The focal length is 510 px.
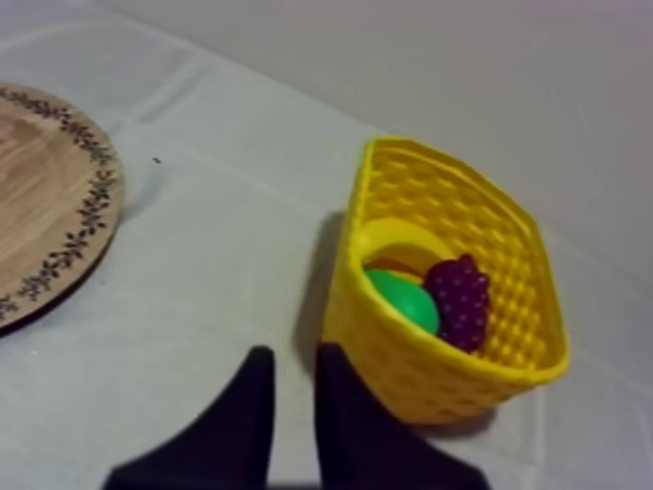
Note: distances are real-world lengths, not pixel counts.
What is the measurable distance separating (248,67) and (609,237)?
1.809 feet

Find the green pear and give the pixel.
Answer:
[404,300]

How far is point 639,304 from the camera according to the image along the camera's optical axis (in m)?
0.627

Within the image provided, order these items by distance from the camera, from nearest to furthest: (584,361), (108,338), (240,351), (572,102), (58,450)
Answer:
(58,450) < (108,338) < (240,351) < (584,361) < (572,102)

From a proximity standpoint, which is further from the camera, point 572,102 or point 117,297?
point 572,102

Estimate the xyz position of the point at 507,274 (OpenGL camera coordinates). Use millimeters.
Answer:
(161, -26, -429)

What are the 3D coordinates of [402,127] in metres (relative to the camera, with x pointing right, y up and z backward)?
(0.096, 0.150, -0.629)

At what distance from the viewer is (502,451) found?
1.187 ft

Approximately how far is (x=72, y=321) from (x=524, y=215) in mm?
374

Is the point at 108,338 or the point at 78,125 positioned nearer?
the point at 108,338

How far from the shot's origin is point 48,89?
44.5 centimetres

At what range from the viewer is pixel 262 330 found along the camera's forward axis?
14.12 inches

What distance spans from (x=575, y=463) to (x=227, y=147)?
1.460 ft

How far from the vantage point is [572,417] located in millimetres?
419

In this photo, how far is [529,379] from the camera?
0.927 feet

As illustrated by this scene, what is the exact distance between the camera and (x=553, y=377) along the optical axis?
290mm

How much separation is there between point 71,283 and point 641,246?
28.10 inches

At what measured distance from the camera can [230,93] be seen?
0.562 metres
